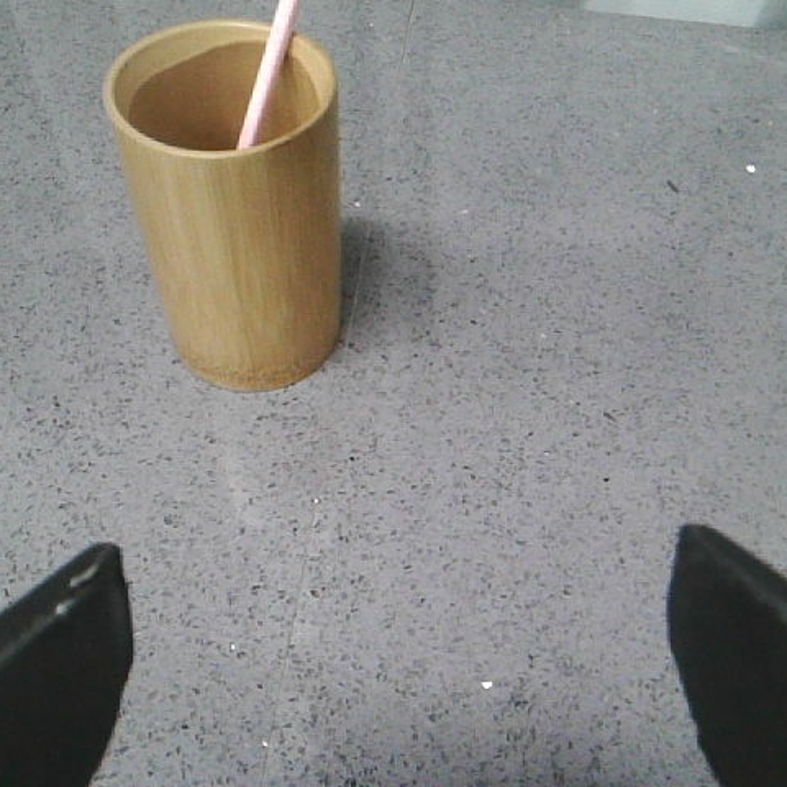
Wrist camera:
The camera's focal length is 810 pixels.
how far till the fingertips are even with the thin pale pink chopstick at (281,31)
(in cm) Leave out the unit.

22.3

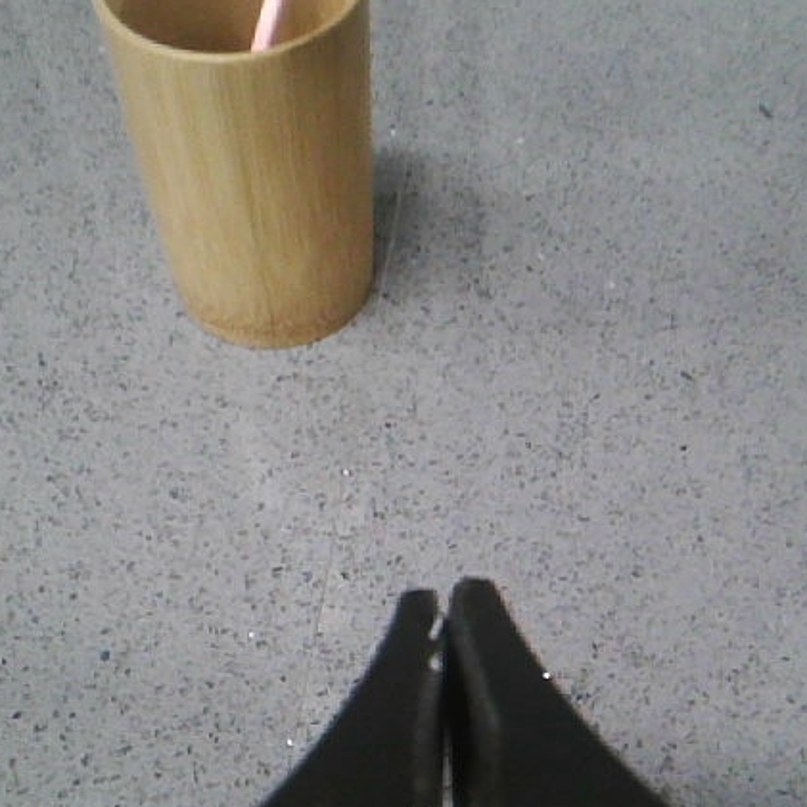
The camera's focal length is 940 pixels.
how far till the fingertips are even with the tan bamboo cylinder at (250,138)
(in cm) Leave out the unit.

18.5

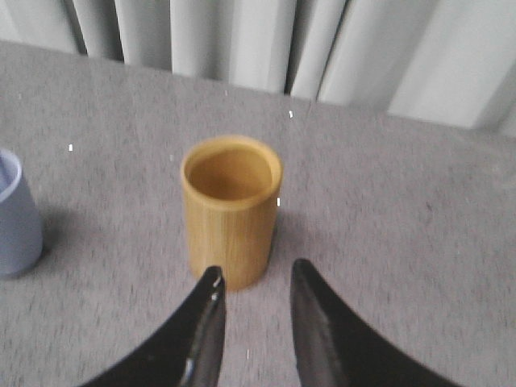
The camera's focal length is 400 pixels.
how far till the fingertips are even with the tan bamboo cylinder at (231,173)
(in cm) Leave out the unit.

23.6

